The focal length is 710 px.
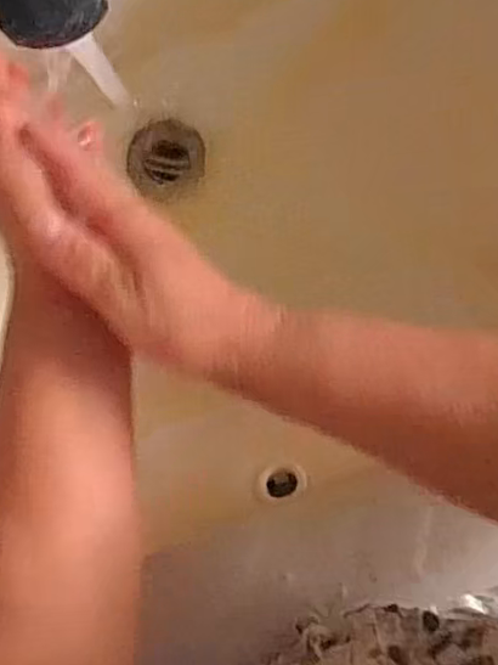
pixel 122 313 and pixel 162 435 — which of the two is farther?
pixel 162 435

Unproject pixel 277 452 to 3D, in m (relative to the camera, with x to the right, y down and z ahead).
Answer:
(0.015, 0.069, 0.429)

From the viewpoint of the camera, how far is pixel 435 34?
1.392 ft

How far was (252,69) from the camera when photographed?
47.4cm

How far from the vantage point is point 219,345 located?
298mm

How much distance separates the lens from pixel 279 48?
18.26 inches

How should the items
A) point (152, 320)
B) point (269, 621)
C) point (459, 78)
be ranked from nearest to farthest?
point (152, 320), point (269, 621), point (459, 78)

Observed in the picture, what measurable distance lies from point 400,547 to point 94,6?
291 millimetres

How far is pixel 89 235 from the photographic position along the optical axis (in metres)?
0.299

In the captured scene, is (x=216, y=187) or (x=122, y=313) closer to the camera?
(x=122, y=313)

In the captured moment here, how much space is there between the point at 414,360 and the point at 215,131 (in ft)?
0.871

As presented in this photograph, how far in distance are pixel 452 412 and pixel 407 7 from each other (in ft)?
0.860

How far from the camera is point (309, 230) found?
1.651 ft

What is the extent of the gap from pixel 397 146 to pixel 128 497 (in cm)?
28.1

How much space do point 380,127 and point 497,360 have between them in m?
0.226

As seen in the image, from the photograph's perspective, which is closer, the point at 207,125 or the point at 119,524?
the point at 119,524

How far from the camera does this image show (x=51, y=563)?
0.990 feet

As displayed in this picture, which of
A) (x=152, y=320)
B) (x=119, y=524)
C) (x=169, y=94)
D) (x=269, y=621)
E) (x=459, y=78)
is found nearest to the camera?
(x=152, y=320)

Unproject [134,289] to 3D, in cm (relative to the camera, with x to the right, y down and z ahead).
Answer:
(-4.8, -1.8, 29.0)

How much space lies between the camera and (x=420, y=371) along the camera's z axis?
0.295m

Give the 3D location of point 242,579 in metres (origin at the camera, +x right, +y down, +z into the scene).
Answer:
(-0.005, 0.124, 0.378)

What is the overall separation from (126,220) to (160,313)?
4.8 cm

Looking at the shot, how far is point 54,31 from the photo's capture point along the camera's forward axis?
238mm
